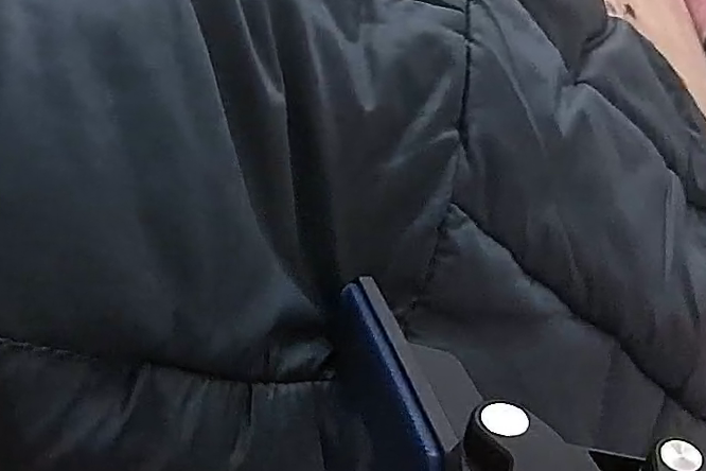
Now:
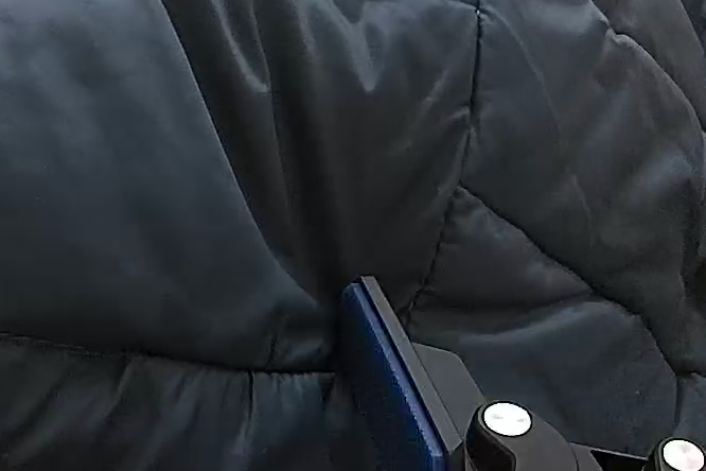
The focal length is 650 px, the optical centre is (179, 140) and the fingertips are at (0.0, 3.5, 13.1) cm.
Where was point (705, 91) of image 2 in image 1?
[666, 139]
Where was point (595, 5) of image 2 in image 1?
[560, 55]
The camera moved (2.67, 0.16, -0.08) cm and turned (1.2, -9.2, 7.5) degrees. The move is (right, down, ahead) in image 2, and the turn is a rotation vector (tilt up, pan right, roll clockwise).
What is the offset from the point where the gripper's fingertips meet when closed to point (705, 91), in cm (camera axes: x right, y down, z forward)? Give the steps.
Match in image 1: (666, 139)
Lens distortion: too large to triangulate
Depth ≈ 20.0 cm
Right of the camera ≈ 21.6 cm
Down from the camera ≈ -2.0 cm
Offset = (right, down, depth) − fingertips = (21.6, -2.0, 20.0) − (0.0, 3.5, 13.1) = (21.6, -5.5, 6.9) cm
If I closed now, would that point be between the fingertips? no
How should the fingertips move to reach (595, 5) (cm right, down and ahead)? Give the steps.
Match in image 1: (560, 55)
Lens distortion: noticeable, but triangulation still works here
Without the rotation = (560, 55) rotated by (-1.2, 9.2, -7.5) degrees = (698, -2)
Shift in x = 698 − 595 = 103 px
Pixels from centre = 698 − 179 = 519 px
Depth = (focal length × move right − pixels from centre × move ahead) ÷ shift = (650 × 2.67 − 519 × (-0.08)) ÷ 103 = (1735.5 − (-41.52)) ÷ 103 = 1777.02 ÷ 103 = 17.3 cm
Right of the camera ≈ 13.3 cm
Down from the camera ≈ -4.3 cm
Offset = (right, down, depth) − fingertips = (13.3, -4.3, 17.3) − (0.0, 3.5, 13.1) = (13.3, -7.8, 4.2) cm
If I closed now, would that point be between the fingertips? no
